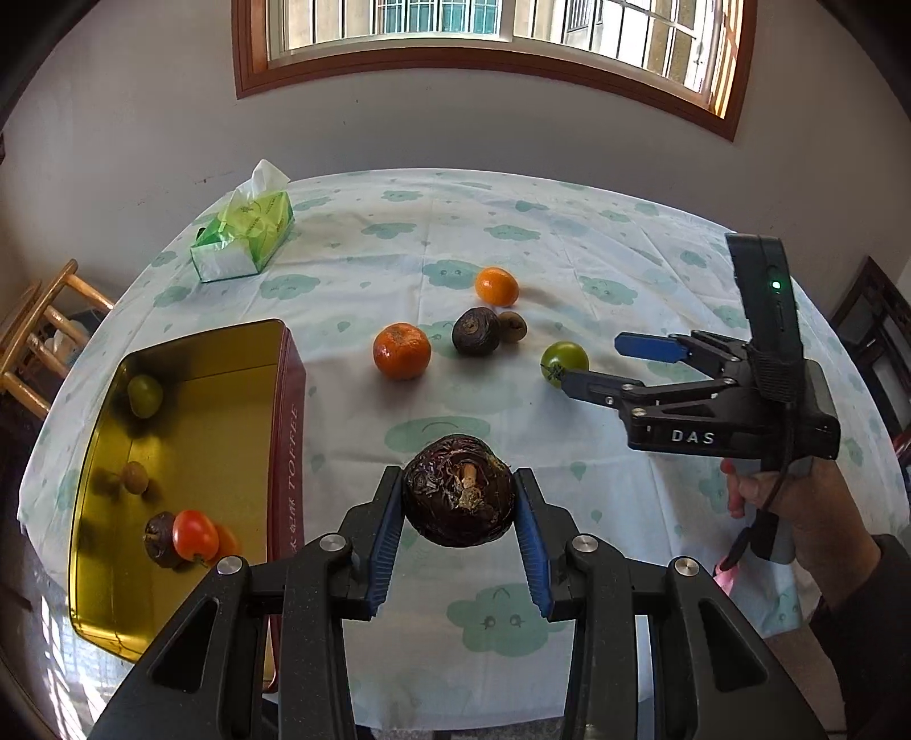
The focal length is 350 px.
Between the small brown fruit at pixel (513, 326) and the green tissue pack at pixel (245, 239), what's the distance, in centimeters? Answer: Somewhere around 30.5 centimeters.
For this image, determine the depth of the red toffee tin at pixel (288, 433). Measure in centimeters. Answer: The red toffee tin at pixel (288, 433) sits about 19.3 centimeters away.
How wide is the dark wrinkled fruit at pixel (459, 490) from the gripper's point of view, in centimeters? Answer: About 3.5 centimeters, judging by the image.
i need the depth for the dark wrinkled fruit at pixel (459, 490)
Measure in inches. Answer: Close to 4.0 inches.
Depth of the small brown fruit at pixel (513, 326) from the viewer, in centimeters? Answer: 27.5 centimeters, roughly.
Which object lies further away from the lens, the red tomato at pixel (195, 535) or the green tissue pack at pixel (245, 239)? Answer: I'd go with the green tissue pack.
